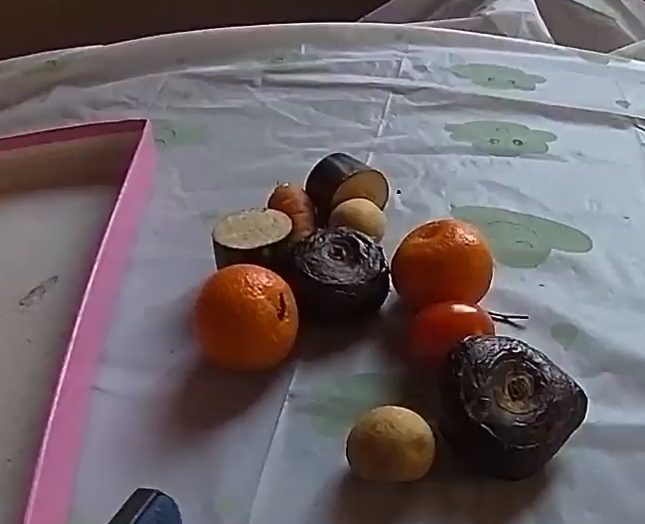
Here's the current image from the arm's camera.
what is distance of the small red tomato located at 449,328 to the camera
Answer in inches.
8.3 in.
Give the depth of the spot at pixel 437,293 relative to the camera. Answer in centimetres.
22.9 cm.
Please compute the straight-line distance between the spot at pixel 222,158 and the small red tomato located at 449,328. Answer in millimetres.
200 mm.
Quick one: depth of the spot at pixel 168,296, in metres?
0.266 m.
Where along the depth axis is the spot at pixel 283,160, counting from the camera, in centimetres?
35.0 cm.
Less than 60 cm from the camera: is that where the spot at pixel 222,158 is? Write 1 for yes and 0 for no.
1
